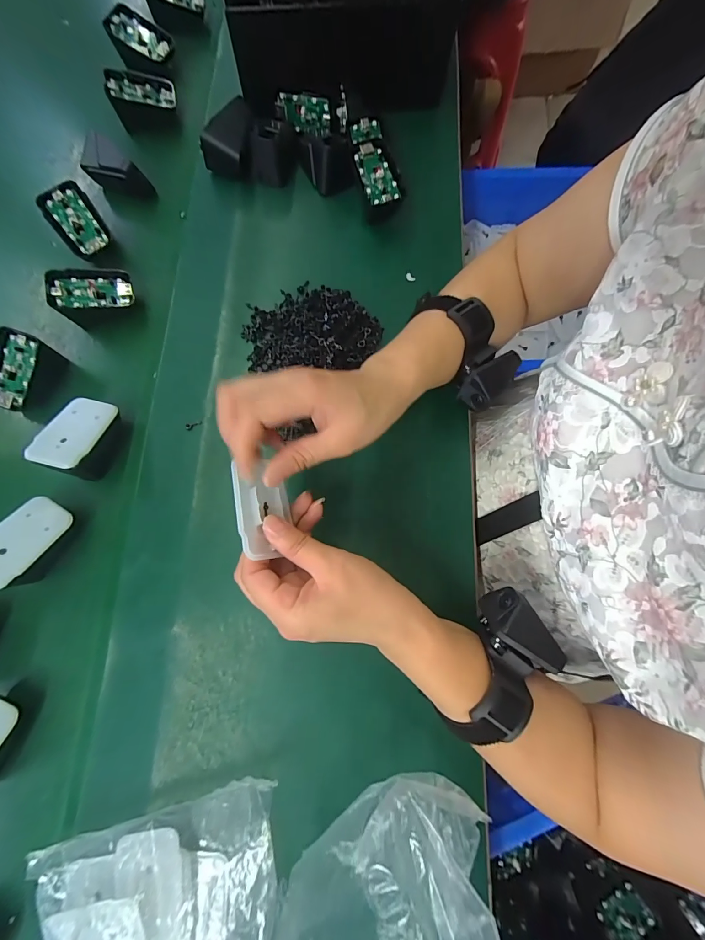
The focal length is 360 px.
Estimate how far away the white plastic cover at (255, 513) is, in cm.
24.1
